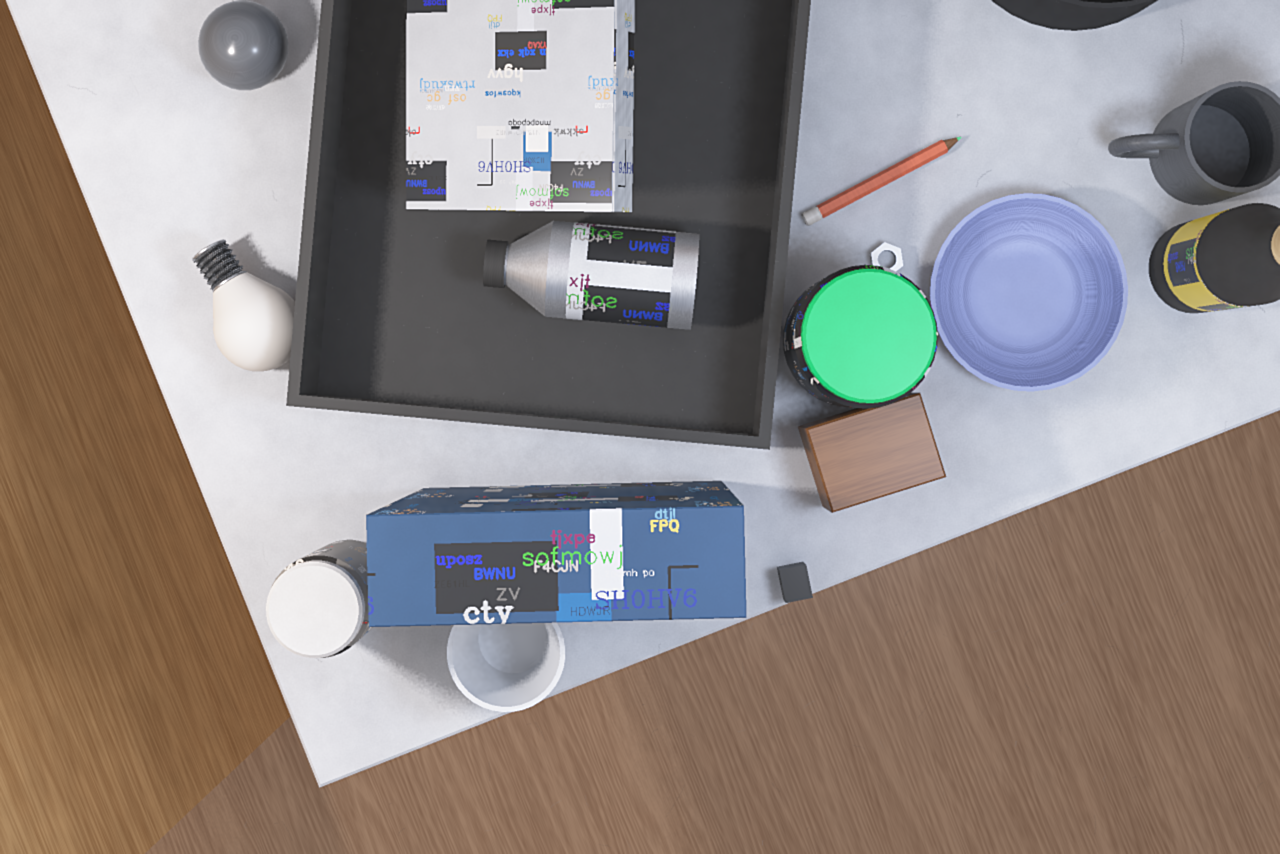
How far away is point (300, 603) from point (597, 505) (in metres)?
0.212

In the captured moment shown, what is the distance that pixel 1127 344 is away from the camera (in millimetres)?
1353

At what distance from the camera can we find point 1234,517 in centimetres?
211.9

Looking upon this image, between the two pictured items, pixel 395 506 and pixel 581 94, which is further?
pixel 581 94

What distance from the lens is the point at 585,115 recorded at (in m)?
1.222

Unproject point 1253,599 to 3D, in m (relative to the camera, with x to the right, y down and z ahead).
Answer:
(0.628, 0.177, 2.121)

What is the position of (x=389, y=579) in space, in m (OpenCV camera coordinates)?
(-0.129, 0.078, 1.065)

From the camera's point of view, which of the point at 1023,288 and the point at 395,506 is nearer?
the point at 395,506

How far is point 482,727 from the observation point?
2.123 meters

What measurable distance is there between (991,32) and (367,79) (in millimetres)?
407

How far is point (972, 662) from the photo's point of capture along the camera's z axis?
2122 millimetres

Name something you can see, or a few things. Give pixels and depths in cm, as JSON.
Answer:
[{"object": "pencil", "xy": [878, 181], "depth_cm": 134.2}]

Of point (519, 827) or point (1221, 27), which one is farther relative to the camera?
point (519, 827)

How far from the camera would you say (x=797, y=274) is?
1352mm

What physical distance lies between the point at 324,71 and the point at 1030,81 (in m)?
0.455

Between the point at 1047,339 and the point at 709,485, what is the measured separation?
9.77 inches

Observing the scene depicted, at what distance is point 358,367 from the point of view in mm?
1350

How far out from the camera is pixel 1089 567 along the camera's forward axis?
2.120 m
